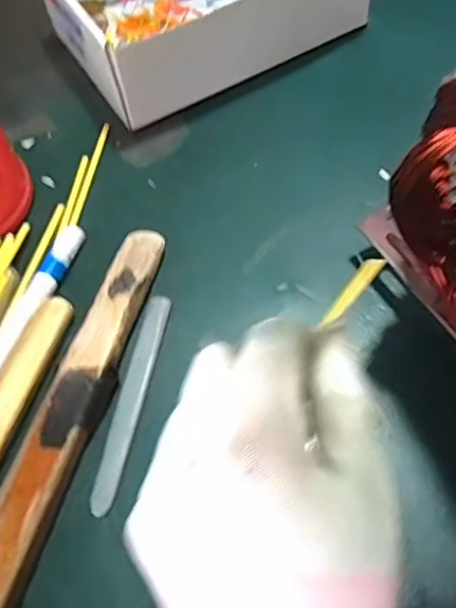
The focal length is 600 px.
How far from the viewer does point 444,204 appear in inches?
11.76

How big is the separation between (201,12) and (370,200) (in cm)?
24.6

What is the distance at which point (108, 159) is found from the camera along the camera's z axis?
0.456 meters

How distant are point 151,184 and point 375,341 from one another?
7.86 inches

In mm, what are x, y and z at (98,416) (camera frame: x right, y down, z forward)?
(-72, 62, 343)

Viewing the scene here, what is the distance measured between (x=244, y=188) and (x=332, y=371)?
23.5 cm

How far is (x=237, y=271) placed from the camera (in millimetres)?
394

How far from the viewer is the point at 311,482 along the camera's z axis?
0.198 m

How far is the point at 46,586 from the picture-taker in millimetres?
314

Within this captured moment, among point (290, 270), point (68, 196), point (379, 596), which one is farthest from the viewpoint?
point (68, 196)

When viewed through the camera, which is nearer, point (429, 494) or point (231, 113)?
point (429, 494)

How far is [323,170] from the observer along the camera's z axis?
429 mm

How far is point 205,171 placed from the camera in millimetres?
442

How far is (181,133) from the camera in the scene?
461 mm

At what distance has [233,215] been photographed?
419 millimetres

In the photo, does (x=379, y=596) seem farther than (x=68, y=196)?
No

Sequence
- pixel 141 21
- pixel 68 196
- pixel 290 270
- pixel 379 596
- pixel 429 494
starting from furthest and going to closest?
pixel 141 21 > pixel 68 196 > pixel 290 270 > pixel 429 494 > pixel 379 596

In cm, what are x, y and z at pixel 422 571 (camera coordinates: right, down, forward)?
(9.6, 13.1, 30.5)

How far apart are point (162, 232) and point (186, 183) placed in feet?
0.163

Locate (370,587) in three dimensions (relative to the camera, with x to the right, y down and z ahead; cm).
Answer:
(4.5, 8.9, 19.6)

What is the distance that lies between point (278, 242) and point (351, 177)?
7.9 centimetres

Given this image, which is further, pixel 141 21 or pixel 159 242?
pixel 141 21

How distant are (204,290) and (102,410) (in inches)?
3.89
